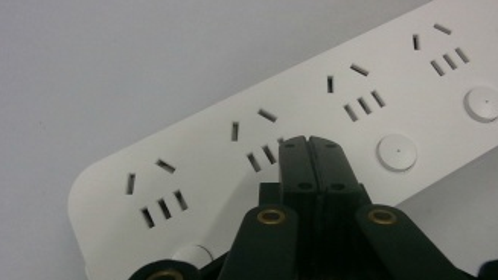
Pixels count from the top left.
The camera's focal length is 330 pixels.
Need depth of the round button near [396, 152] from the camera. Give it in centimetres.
12.3 cm

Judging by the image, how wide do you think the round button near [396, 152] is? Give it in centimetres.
1.5 cm

